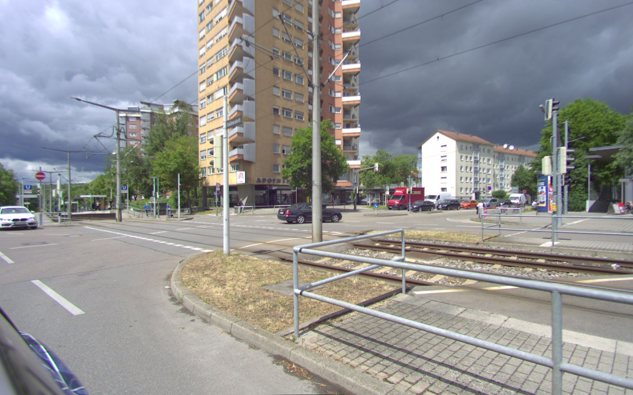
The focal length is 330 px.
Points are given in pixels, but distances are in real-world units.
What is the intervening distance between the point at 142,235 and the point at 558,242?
16.7 meters

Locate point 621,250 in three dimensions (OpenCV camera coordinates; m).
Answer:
(8.29, 1.40, 8.79)

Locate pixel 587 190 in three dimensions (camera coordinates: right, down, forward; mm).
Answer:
(30686, -674, 36515)

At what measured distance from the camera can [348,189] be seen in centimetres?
5783

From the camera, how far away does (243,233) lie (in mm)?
16146

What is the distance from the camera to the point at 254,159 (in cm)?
4471

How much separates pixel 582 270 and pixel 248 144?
140 ft

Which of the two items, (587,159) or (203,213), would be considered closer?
(587,159)

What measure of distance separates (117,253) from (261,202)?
39.7m

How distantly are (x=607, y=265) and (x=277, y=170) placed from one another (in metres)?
43.3

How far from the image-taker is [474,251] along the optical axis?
1008 centimetres

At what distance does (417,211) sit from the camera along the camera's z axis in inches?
1669

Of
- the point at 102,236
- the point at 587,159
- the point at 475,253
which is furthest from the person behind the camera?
the point at 587,159

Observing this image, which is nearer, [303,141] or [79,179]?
[303,141]

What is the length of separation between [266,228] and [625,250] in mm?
14928

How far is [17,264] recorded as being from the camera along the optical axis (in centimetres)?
812

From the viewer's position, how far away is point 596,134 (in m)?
39.1

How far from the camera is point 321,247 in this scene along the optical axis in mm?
10271

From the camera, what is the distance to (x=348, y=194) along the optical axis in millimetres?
62829

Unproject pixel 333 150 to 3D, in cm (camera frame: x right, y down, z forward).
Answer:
(259, -513, 3820)

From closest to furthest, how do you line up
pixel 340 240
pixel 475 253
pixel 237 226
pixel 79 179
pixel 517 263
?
pixel 517 263 → pixel 475 253 → pixel 340 240 → pixel 237 226 → pixel 79 179

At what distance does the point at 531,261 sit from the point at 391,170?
6138 centimetres

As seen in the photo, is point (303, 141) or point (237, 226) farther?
point (303, 141)
